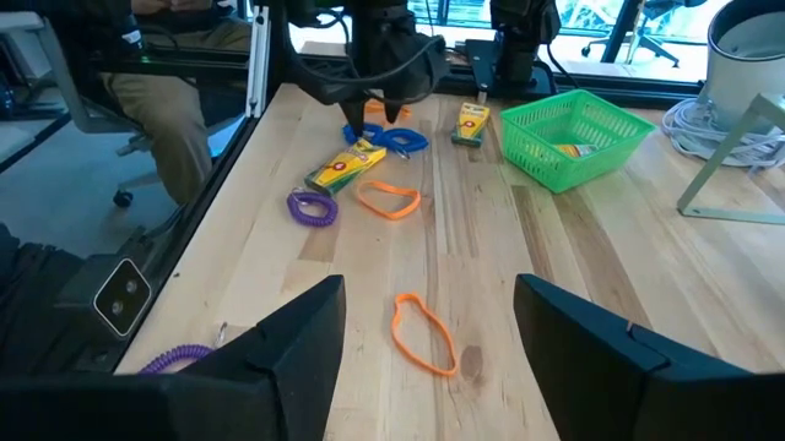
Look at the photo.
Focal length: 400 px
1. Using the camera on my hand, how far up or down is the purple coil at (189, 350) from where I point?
13.0 cm down
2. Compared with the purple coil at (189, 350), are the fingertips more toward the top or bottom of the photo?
top
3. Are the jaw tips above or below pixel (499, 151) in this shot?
below
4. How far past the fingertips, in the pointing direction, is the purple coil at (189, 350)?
13.4 cm
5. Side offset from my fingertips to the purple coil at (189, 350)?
16.1 cm to the left
